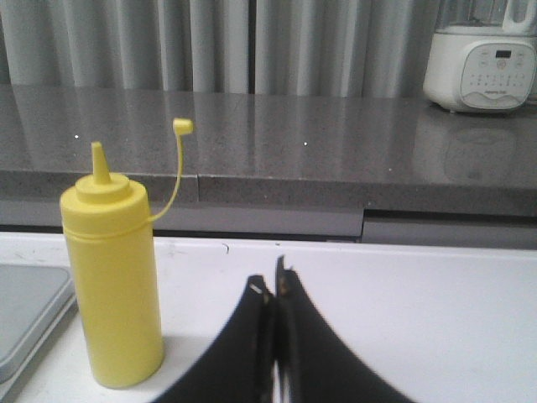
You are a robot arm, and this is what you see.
**Question:** Should the hand be moved left or right to match up with the bottle at x=106, y=218?
**Answer:** left

**Question:** What's the along-axis gap between the gripper tips and the bottle at x=106, y=218 in centimetres? Digits only.
**Answer:** 16.6

